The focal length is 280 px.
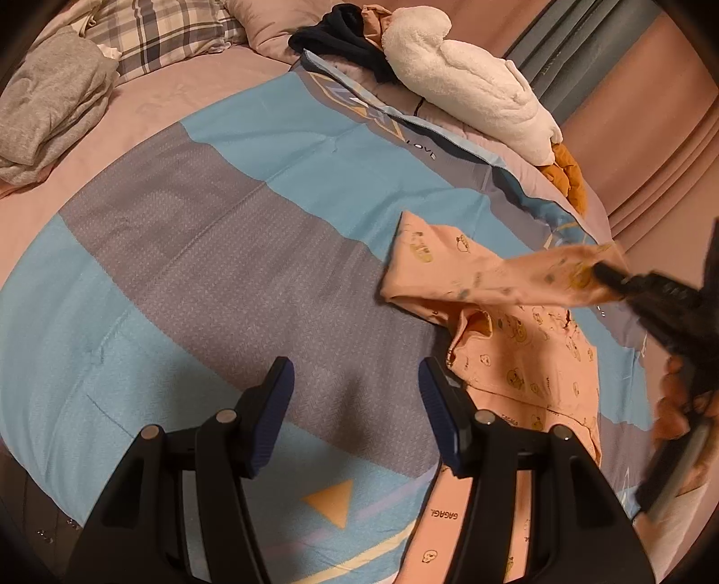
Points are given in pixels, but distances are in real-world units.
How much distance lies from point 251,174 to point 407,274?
18.3 centimetres

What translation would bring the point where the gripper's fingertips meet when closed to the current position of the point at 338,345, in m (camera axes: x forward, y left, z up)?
(0.069, 0.016, -0.003)

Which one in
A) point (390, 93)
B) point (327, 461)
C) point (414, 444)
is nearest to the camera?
point (327, 461)

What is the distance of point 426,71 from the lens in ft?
1.26

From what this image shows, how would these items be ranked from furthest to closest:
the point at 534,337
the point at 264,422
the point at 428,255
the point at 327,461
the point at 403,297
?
the point at 534,337 → the point at 428,255 → the point at 403,297 → the point at 327,461 → the point at 264,422

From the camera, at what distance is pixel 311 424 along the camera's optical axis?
0.16m

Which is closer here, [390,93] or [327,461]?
[327,461]

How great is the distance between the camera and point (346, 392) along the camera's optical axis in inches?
7.22

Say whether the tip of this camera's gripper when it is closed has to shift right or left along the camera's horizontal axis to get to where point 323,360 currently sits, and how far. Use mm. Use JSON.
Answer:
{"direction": "left", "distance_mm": 26}

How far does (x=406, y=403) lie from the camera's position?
0.20 m

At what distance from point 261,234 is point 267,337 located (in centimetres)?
9.1

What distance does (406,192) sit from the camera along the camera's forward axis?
1.110 ft

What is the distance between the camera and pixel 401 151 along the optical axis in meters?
0.40

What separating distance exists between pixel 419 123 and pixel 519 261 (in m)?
0.39

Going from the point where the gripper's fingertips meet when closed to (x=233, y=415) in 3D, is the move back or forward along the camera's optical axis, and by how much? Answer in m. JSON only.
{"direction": "back", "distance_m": 0.057}

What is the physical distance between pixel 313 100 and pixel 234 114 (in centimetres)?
16.3

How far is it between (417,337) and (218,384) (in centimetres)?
16.3

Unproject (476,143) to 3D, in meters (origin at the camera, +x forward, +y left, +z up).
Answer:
(0.483, -0.244, 0.318)

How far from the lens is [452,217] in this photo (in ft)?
1.14

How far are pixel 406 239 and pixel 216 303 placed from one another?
0.602ft

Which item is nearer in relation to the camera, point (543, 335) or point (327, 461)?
point (327, 461)

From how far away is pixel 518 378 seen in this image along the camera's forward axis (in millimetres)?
252

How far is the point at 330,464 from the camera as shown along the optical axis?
0.15m

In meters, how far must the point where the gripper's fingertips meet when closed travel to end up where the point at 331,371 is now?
0.06

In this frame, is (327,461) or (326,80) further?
(326,80)

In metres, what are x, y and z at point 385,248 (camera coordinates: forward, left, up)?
(0.270, -0.025, 0.045)

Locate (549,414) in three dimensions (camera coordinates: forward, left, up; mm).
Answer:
(257, -233, -148)
